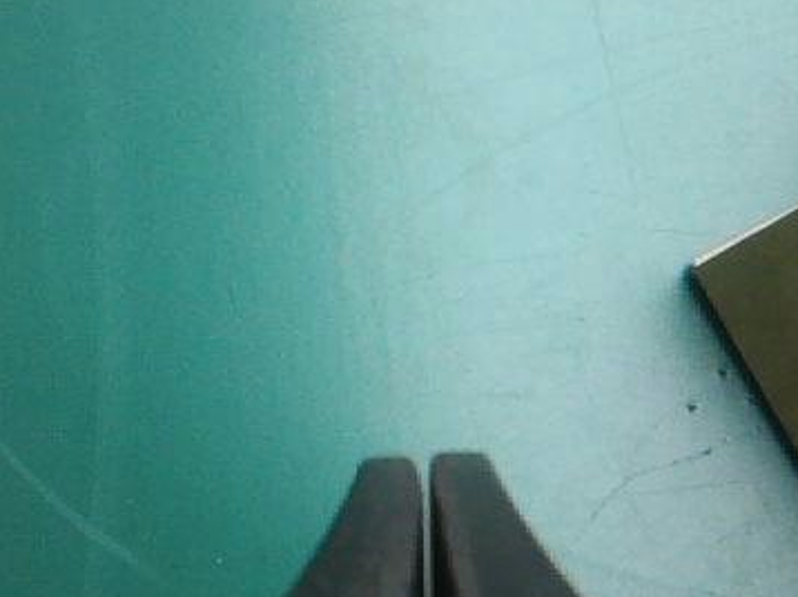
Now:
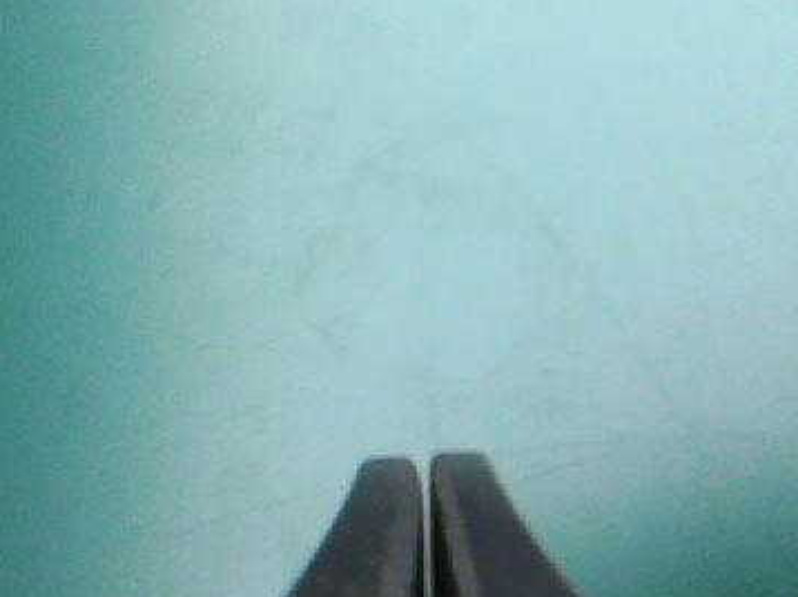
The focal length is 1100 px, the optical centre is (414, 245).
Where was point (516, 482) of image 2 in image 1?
[688, 63]
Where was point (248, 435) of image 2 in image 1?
[409, 35]
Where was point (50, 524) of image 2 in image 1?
[231, 127]
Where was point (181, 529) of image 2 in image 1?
[354, 126]
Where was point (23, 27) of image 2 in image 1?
out of view
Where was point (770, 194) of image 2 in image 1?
out of view
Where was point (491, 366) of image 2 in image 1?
out of view
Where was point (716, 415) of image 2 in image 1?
out of view
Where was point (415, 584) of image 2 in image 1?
on the gripper
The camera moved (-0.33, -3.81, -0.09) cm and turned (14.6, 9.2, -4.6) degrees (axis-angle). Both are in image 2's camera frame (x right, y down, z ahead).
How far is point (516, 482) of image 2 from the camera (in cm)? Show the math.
Match in image 1: (688, 63)
Lens distortion: small
Without the rotation = (688, 63) rotated by (-14.6, -9.2, 4.6) degrees = (506, 361)
Disparity in y = 361 - 482 = -121 px
Pixels from centre = 361 - 245 = 116 px
Depth = (focal length * move down - pixels from centre * move ahead) / disparity = (1100 * (-3.81) - 116 * (-0.09)) / (-121) = (-4191 - (-10.44)) / (-121) = -4180.56 / (-121) = 34.6 cm
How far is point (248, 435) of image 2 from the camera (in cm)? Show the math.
Match in image 1: (409, 35)
Lens distortion: small
Without the rotation = (409, 35) rotated by (-14.6, -9.2, 4.6) degrees = (237, 310)
Disparity in y = 310 - 435 = -125 px
Pixels from centre = 310 - 245 = 65 px
Depth = (focal length * move down - pixels from centre * move ahead) / disparity = (1100 * (-3.81) - 65 * (-0.09)) / (-125) = (-4191 - (-5.85)) / (-125) = -4185.15 / (-125) = 33.5 cm
